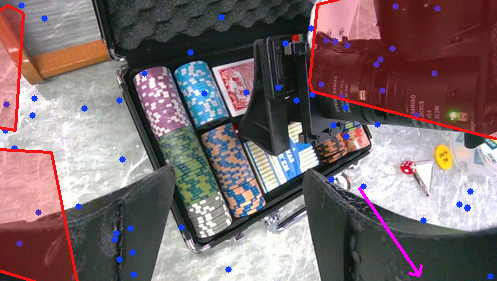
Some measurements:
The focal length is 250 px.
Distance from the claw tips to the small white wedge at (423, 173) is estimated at 17.6 inches.
